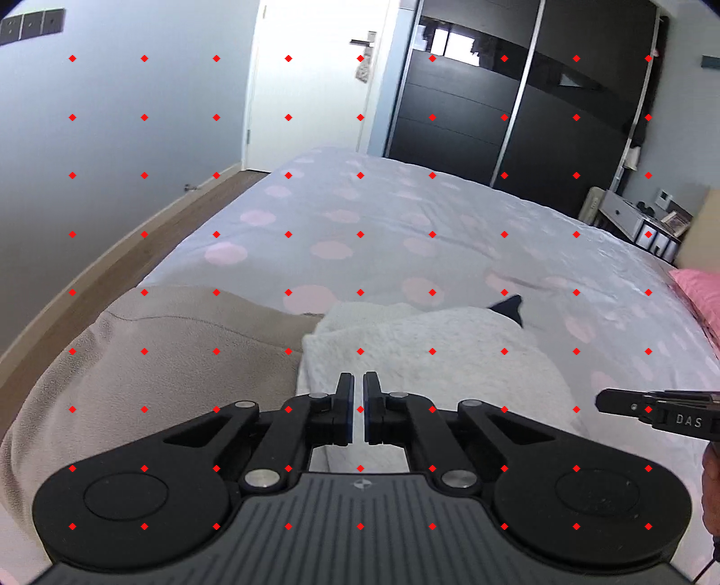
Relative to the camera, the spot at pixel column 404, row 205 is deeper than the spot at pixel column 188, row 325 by 55.2 cm.
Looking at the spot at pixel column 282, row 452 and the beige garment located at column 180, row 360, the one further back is the beige garment located at column 180, row 360.
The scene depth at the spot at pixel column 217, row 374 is 24.0 cm.
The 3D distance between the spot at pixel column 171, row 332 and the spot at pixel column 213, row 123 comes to 194.4 cm.
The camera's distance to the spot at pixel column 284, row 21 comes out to 160.0 cm.
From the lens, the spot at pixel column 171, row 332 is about 25.3 cm away.
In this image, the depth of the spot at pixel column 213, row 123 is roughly 168.6 cm.
